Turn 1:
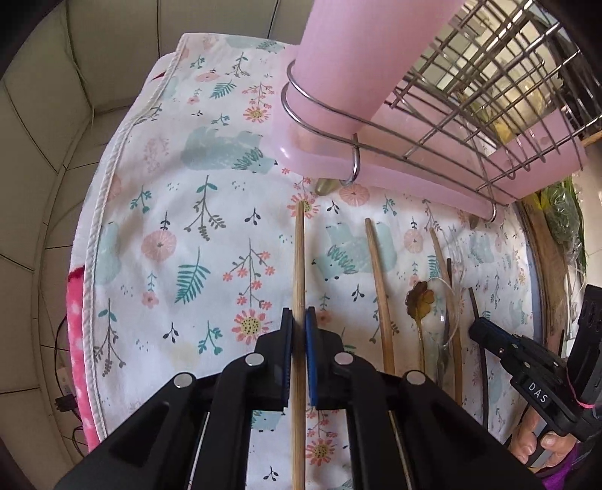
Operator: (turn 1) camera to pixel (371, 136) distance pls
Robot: 136mm
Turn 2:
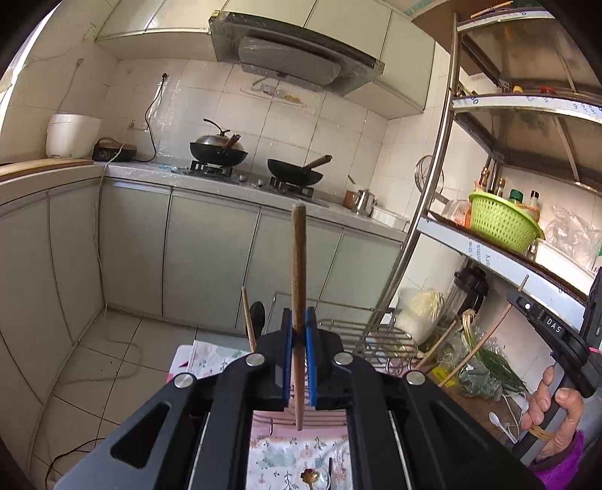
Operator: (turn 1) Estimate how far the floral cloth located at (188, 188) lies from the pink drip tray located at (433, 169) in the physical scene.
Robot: 175mm
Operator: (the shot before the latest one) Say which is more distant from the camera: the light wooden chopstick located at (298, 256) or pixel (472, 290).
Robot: Pixel (472, 290)
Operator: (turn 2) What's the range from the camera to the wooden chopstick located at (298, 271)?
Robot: 100mm
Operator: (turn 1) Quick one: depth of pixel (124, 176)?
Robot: 112mm
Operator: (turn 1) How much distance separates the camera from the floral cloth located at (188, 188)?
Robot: 131mm
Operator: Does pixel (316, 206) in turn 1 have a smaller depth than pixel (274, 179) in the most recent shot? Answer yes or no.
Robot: Yes
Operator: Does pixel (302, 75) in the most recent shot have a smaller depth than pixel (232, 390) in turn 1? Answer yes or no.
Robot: No
